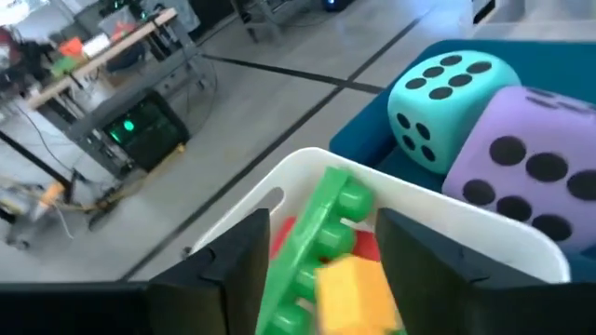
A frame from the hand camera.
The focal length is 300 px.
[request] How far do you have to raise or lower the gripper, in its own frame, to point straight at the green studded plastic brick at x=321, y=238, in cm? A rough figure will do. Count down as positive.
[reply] 6
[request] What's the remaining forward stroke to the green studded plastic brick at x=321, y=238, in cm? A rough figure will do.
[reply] 8
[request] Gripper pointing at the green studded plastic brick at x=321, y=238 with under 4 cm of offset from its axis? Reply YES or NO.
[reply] NO
